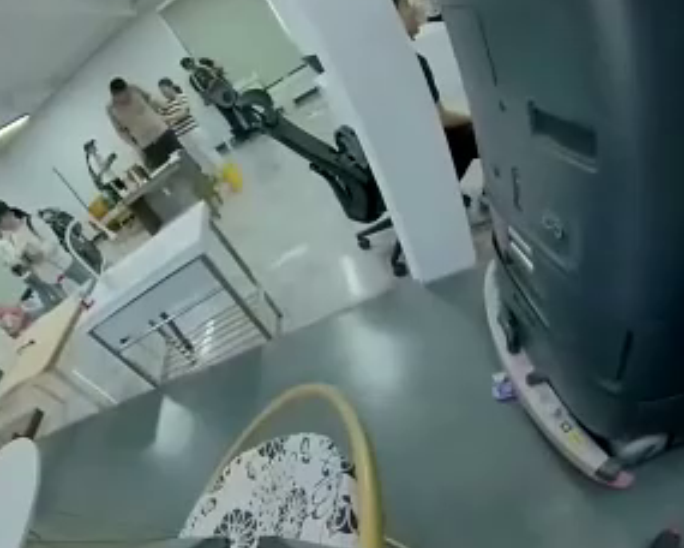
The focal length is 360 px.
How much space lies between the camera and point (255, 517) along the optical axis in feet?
1.400

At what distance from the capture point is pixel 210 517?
0.456m

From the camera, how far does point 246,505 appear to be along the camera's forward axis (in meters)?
0.446

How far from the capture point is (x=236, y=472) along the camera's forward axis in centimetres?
49.3

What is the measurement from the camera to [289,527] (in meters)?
0.372

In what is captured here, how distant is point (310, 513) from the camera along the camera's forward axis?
0.349 metres

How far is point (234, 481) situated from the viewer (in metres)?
0.482
